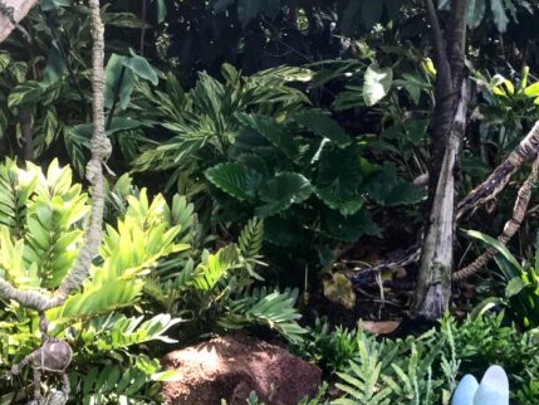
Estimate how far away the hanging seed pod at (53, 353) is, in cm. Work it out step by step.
Opposite edges: (38, 355), (74, 355)
Actual size ≈ 9.0 cm
Size in pixels = 74 - 38 = 36 px
Focal length ≈ 880 px
Depth = focal length * actual size / size in pixels = 880 * 9.0 / 36 = 220.0 cm
